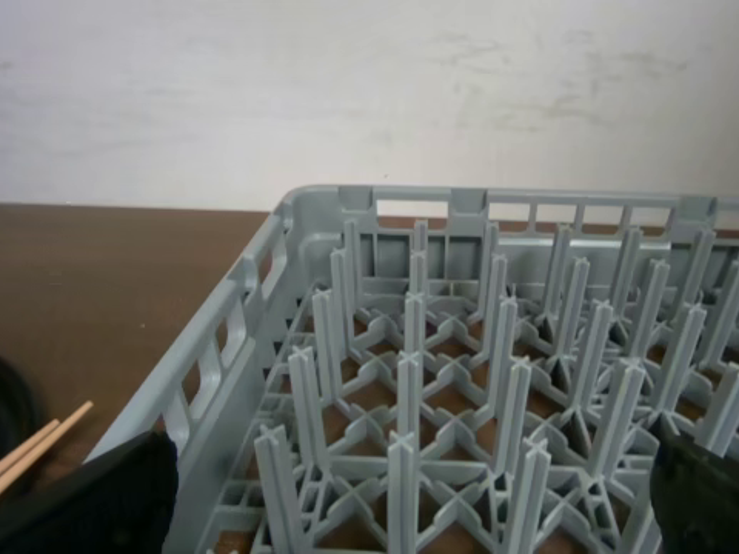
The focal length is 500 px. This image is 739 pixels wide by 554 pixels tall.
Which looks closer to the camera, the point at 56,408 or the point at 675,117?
the point at 56,408

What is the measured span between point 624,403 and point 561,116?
0.40 metres

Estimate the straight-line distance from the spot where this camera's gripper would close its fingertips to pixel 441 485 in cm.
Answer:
19.1

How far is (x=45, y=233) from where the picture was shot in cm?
61.8

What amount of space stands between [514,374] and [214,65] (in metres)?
0.51

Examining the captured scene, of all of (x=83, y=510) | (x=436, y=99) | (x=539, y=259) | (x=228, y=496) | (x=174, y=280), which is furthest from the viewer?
(x=436, y=99)

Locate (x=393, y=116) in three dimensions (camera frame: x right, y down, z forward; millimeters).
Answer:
(29, -185, 573)

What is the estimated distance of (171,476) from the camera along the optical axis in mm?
98

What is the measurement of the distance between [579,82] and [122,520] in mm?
574

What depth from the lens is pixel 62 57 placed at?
60.1 cm

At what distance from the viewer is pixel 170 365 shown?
23.2 cm

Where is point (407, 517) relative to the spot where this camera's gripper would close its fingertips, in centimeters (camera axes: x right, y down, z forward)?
(0.9, 7.3, 12.8)

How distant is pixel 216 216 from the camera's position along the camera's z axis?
64.8 centimetres

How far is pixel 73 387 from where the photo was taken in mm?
377

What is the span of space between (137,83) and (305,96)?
198 millimetres

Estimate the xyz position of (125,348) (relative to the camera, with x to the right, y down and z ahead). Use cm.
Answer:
(-19.3, 5.7, 41.5)

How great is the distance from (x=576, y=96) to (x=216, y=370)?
0.47 metres

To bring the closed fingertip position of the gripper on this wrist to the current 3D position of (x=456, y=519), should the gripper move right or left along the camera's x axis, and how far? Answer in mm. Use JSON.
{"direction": "right", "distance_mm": 38}

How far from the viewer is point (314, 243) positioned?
0.44 m

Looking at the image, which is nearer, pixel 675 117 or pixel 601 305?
pixel 601 305

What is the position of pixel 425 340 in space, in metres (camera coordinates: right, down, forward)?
(0.043, 0.048, 0.376)

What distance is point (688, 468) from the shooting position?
0.256 feet

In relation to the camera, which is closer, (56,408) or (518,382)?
(518,382)

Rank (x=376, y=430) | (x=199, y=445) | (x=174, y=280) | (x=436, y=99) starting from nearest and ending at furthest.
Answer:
(x=199, y=445)
(x=376, y=430)
(x=174, y=280)
(x=436, y=99)

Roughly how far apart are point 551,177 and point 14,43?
0.64 metres

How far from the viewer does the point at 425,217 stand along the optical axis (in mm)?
621

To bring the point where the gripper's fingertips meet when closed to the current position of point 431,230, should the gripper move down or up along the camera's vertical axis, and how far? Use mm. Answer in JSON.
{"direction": "up", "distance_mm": 75}
